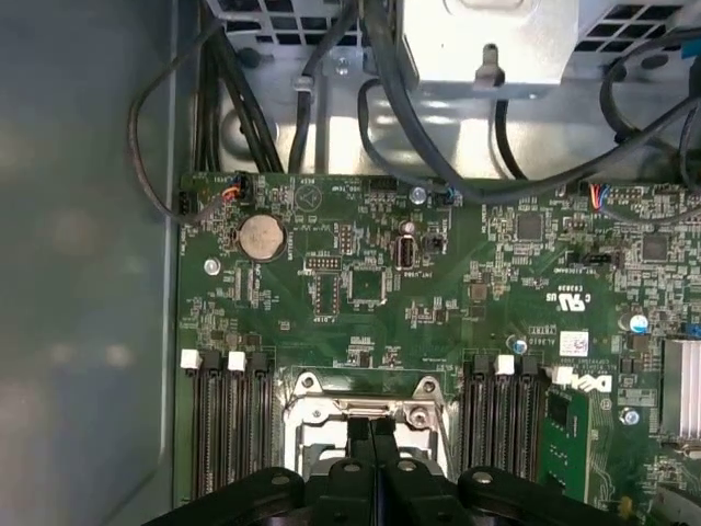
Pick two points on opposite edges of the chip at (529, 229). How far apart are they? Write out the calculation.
Physical size: about 1.3 cm
Endpoints: (529, 213), (529, 240)
Size in the image = 240 - 213 = 27 px
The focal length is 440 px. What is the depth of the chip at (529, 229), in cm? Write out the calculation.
Depth = focal length * physical size / size in the image = 440 * 1.3 / 27 = 21.2 cm
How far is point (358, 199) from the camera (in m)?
0.201
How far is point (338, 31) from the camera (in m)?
0.186
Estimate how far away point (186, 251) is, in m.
0.203
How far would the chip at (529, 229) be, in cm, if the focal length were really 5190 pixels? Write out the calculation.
Depth = focal length * physical size / size in the image = 5190 * 1.3 / 27 = 249.9 cm
